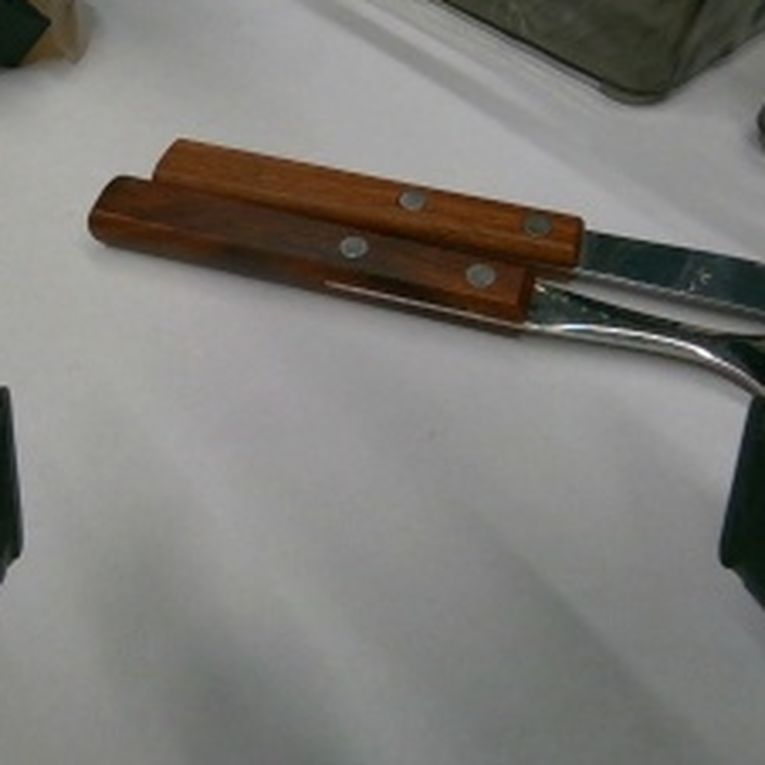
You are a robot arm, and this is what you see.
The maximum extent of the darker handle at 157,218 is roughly 94 mm.
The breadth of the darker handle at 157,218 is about 14 mm.
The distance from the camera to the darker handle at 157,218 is 161 mm.
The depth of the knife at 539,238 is 151 mm.
